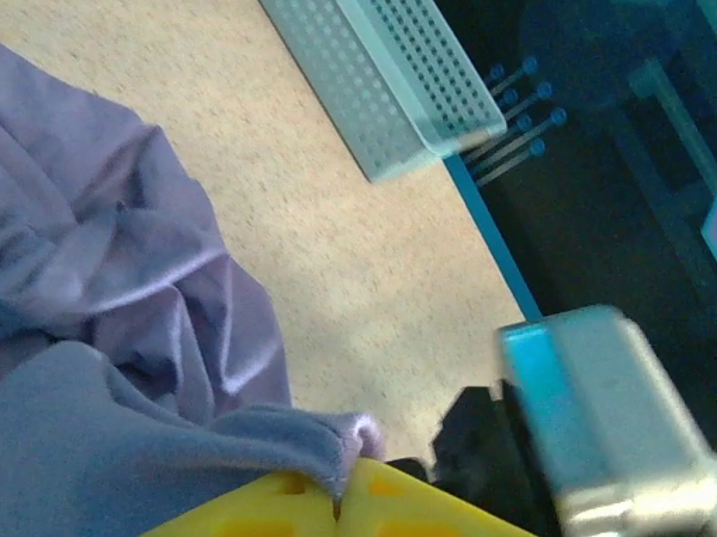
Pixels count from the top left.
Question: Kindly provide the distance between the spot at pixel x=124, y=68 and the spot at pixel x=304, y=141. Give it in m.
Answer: 0.176

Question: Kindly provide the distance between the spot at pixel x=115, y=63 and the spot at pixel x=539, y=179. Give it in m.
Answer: 0.508

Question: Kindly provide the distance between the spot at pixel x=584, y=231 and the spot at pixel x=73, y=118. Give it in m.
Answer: 0.573

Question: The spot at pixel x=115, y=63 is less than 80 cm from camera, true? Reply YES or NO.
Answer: YES

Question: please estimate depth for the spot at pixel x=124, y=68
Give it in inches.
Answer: 16.7

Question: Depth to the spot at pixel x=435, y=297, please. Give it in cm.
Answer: 57.5

